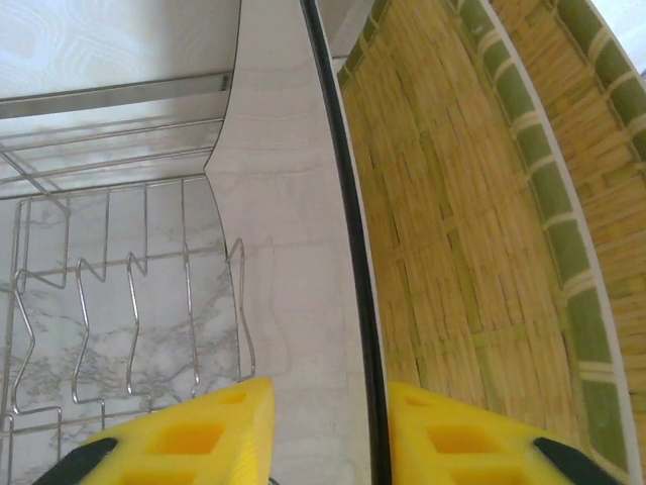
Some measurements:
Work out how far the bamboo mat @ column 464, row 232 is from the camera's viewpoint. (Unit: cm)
14 cm

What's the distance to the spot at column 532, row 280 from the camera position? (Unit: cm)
11 cm

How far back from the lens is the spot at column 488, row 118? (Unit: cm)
13 cm

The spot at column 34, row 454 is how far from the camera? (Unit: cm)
28 cm

